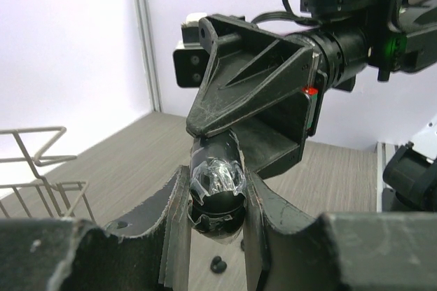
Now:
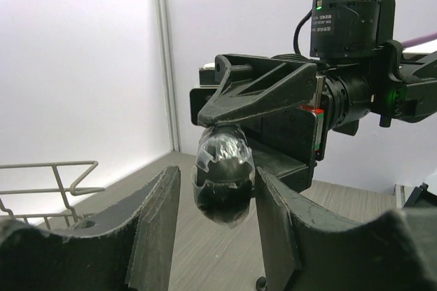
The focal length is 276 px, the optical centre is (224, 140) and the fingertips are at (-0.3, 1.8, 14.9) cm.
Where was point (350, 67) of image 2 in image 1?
[345, 20]
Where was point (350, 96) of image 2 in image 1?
[346, 55]
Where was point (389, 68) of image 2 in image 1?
[387, 17]
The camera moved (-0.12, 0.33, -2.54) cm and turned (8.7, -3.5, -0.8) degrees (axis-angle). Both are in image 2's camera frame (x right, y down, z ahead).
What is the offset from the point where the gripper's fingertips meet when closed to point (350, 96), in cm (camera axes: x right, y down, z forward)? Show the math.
Match in image 1: (346, 55)
Lens distortion: small
Without the rotation = (346, 55) rotated by (-8.7, 3.5, 0.8) degrees = (363, 99)
Parallax in x = 363 - 350 = 13 px
Pixels from centre = 363 - 224 = 139 px
Depth = (focal length * move right - pixels from centre * move ahead) / parallax = (276 * (-0.12) - 139 * (-2.54)) / 13 = (-33.12 - (-353.06)) / 13 = 319.94 / 13 = 24.6 cm
Right of the camera ≈ 11.4 cm
Down from the camera ≈ -3.9 cm
Offset = (right, down, depth) - fingertips = (11.4, -3.9, 24.6) - (-0.3, 1.8, 14.9) = (11.7, -5.7, 9.7) cm
Between the fingers? no
